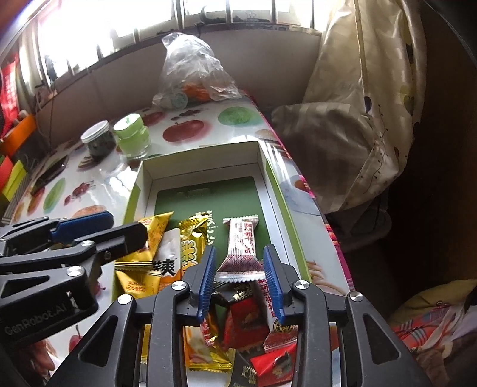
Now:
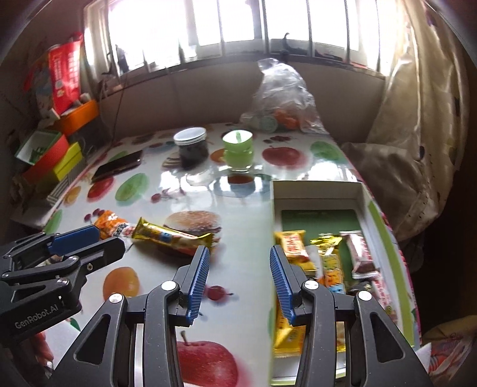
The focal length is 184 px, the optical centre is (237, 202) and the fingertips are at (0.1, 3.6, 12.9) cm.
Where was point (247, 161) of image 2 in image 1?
[140, 144]
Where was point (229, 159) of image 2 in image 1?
[123, 146]
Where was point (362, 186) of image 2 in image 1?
[261, 145]
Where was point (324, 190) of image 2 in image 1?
[207, 158]
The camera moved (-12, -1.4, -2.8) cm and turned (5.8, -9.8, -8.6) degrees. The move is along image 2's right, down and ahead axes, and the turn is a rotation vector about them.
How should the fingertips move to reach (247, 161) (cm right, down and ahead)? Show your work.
Match in image 1: (140, 144)
Lens distortion: too large to triangulate
Estimated depth ≈ 32.7 cm
Right of the camera ≈ 1.8 cm
Down from the camera ≈ -7.6 cm
From the fingertips = (right, down, depth) − fingertips = (1.8, -7.6, 32.7) − (0.1, 3.6, 12.9) = (1.7, -11.2, 19.8) cm
Between the fingers? no
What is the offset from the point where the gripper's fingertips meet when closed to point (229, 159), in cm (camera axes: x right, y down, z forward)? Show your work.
Match in image 1: (123, 146)
Lens distortion: too large to triangulate
Estimated depth ≈ 32.8 cm
Right of the camera ≈ -1.5 cm
Down from the camera ≈ -8.0 cm
From the fingertips = (right, down, depth) − fingertips = (-1.5, -8.0, 32.8) − (0.1, 3.6, 12.9) = (-1.6, -11.6, 19.9) cm
Between the fingers? no
